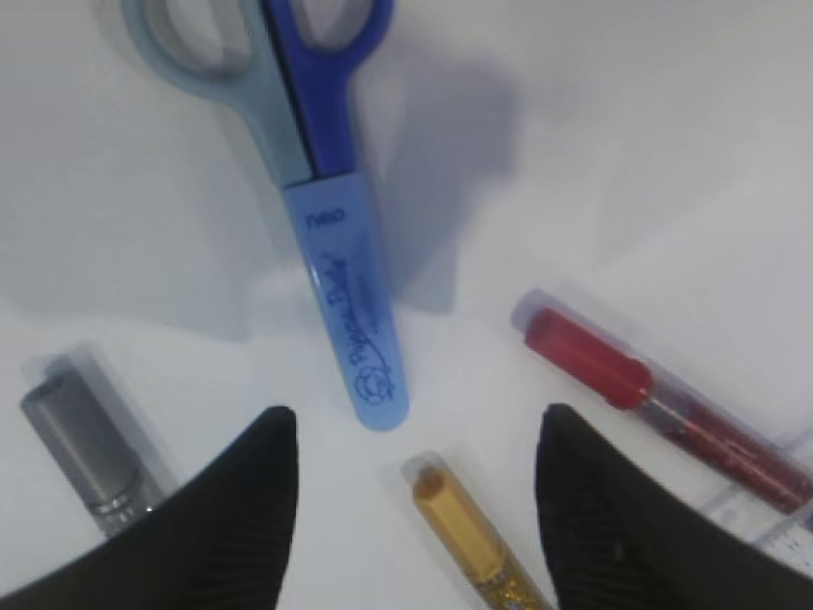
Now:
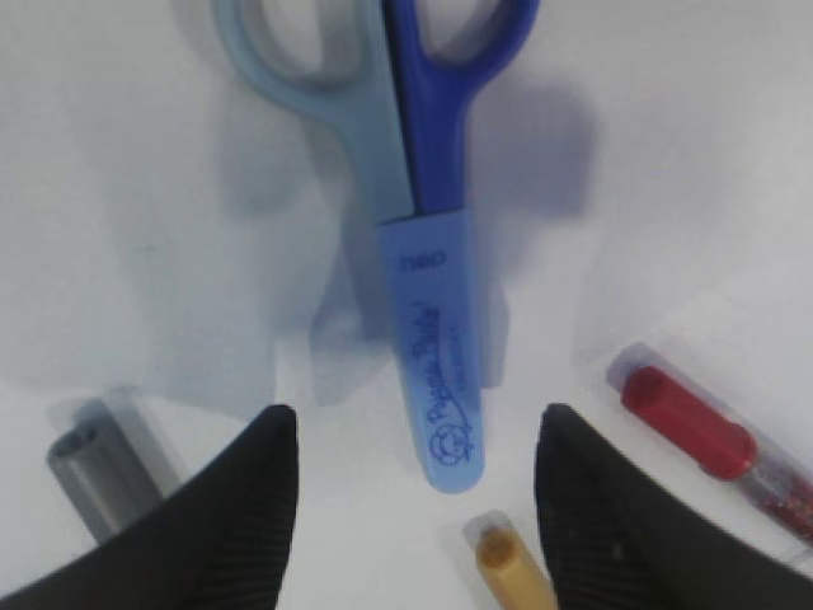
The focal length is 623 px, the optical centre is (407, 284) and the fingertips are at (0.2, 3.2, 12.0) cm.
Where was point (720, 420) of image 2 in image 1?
[622, 357]
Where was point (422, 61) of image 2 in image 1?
[302, 51]
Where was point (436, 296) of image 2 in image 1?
[341, 249]
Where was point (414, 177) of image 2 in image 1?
[308, 146]
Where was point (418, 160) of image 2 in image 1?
[309, 132]
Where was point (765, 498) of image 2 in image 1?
[667, 426]
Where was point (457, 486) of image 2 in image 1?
[386, 424]
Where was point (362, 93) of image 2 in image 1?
[257, 80]
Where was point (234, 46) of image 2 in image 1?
[143, 45]
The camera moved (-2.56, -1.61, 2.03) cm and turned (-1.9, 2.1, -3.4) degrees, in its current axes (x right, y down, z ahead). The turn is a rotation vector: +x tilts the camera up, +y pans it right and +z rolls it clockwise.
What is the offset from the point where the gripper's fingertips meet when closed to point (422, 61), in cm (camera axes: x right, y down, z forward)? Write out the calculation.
Same point in image 1: (302, 51)
Lens distortion: small
With the camera's turn undone = (302, 51) rotated by (1.9, -2.1, 3.4) degrees = (292, 19)
Disparity in x = 292 - 422 = -130 px
Pixels from centre = 292 - 407 = -115 px
Depth = (focal length * move right - pixels from centre * move ahead) / disparity = (623 * (-2.56) - (-115) * 2.03) / (-130) = (-1594.88 - (-233.45)) / (-130) = -1361.43 / (-130) = 10.5 cm
Right of the camera = (x - centre x) * depth / focal length = (422 - 407) * 10.5 / 623 = 0.3 cm
Down from the camera = (y - centre y) * depth / focal length = (61 - 284) * 10.5 / 623 = -3.8 cm
From the fingertips = (right, down, depth) - fingertips = (0.3, -3.8, 10.5) - (0.2, 3.2, 12.0) = (0.1, -7.0, -1.5) cm
Between the fingers? no
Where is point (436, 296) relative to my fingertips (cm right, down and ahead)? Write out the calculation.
Same point in image 1: (341, 249)
Lens distortion: small
With the camera's turn undone = (341, 249) rotated by (1.9, -2.1, 3.4) degrees = (320, 223)
Disparity in x = 320 - 436 = -116 px
Pixels from centre = 320 - 407 = -87 px
Depth = (focal length * move right - pixels from centre * move ahead) / disparity = (623 * (-2.56) - (-87) * 2.03) / (-116) = (-1594.88 - (-176.61)) / (-116) = -1418.27 / (-116) = 12.2 cm
Right of the camera = (x - centre x) * depth / focal length = (436 - 407) * 12.2 / 623 = 0.6 cm
Down from the camera = (y - centre y) * depth / focal length = (296 - 284) * 12.2 / 623 = 0.2 cm
From the fingertips = (right, down, depth) - fingertips = (0.6, 0.2, 12.2) - (0.2, 3.2, 12.0) = (0.4, -3.0, 0.2) cm
Between the fingers? no
